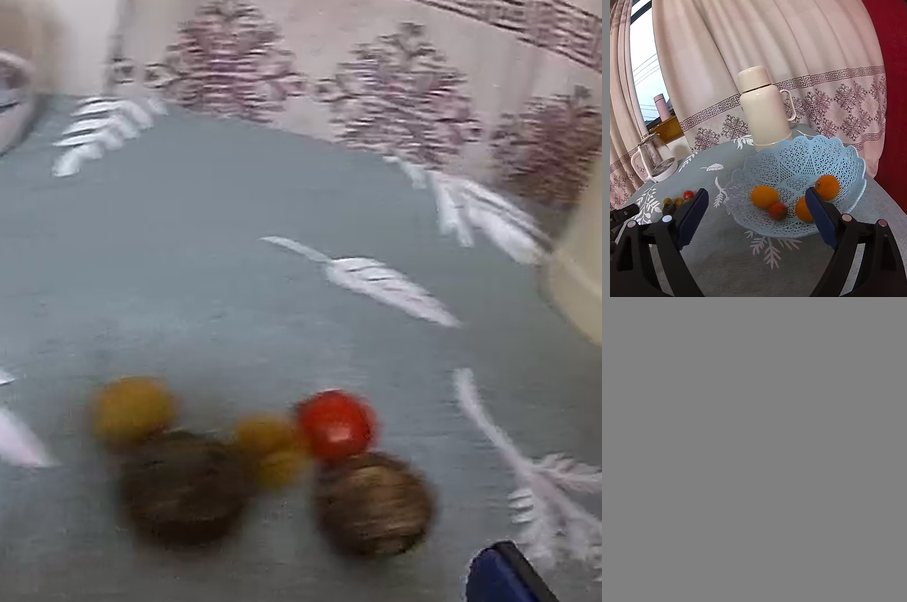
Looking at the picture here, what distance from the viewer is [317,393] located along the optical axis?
26.9 centimetres

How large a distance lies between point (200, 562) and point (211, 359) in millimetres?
102

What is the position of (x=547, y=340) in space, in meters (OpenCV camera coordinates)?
(0.146, 0.021, 0.398)

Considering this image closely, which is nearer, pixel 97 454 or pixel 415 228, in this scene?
pixel 97 454

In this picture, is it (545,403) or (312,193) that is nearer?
(545,403)

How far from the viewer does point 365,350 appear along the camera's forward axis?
0.33 metres

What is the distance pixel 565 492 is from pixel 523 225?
29.1cm

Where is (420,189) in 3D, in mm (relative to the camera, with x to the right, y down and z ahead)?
(91, -83, 521)

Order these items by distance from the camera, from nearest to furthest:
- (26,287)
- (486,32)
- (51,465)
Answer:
1. (51,465)
2. (26,287)
3. (486,32)

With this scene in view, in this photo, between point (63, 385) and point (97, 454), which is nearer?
point (97, 454)

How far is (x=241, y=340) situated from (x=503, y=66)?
0.39 m

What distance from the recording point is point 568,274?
0.44 metres

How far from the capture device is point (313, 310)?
0.35m

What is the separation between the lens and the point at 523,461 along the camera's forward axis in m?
0.30

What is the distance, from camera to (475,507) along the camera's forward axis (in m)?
0.27

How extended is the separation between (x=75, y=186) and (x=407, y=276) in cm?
19.9

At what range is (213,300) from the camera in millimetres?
331

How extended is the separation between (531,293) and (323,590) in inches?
11.64

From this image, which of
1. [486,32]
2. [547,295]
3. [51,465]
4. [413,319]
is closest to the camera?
[51,465]

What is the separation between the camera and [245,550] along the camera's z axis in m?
0.22

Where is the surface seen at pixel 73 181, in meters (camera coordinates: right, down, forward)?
(-0.132, -0.072, 0.398)

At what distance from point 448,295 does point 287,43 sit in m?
0.29

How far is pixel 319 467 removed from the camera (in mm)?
262
